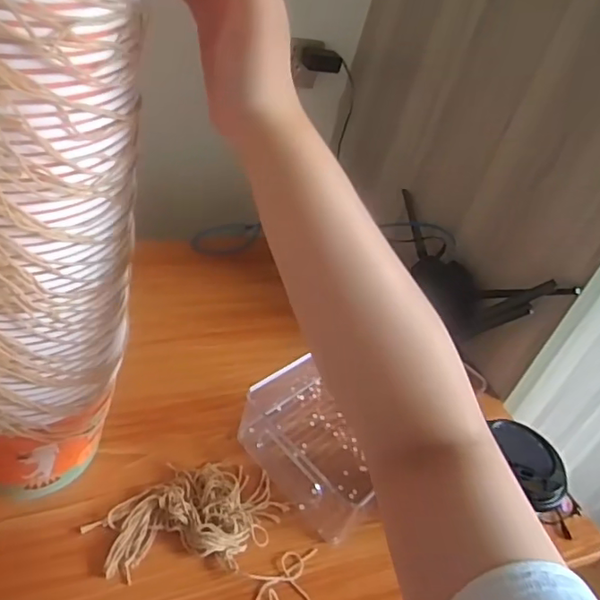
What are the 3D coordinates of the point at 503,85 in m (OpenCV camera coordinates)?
(0.256, -0.276, 0.695)

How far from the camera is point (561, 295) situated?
2.128 ft

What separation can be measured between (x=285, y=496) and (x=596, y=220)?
0.434 meters

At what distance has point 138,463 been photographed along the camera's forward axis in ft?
1.867

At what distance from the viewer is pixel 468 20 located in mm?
734

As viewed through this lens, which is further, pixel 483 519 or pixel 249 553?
pixel 249 553

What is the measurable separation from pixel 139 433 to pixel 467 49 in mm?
649

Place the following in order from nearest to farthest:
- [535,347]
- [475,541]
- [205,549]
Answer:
[475,541], [205,549], [535,347]

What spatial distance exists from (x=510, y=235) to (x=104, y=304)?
529 mm

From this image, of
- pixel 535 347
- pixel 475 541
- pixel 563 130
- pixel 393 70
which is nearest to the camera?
pixel 475 541

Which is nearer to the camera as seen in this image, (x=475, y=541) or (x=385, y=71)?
(x=475, y=541)

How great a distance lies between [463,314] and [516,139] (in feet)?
0.759

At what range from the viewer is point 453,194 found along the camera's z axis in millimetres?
806

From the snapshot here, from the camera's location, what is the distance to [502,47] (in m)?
0.691

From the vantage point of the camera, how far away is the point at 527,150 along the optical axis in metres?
0.671

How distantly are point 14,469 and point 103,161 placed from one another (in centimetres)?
30.5

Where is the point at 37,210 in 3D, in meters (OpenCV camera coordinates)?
(-0.151, -0.052, 0.298)

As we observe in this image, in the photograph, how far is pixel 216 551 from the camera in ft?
1.697

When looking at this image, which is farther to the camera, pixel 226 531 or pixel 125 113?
pixel 226 531

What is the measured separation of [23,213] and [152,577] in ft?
1.144

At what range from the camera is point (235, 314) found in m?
0.739

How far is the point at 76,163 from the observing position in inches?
11.70

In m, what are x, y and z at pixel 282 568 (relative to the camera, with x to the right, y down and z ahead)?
(-0.019, 0.238, 0.533)
